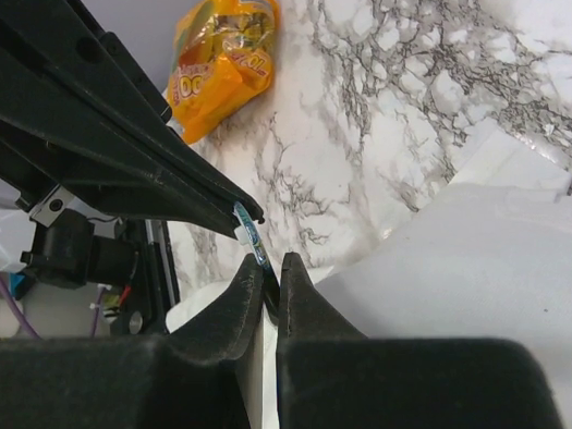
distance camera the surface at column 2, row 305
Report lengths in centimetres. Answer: 86.0 cm
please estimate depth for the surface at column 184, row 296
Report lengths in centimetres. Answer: 50.6 cm
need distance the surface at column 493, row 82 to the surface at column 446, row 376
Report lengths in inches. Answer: 12.6 in
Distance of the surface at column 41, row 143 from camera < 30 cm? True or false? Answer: true
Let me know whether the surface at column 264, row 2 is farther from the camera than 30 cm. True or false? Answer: true
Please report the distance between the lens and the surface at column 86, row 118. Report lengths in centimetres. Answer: 14.2 cm
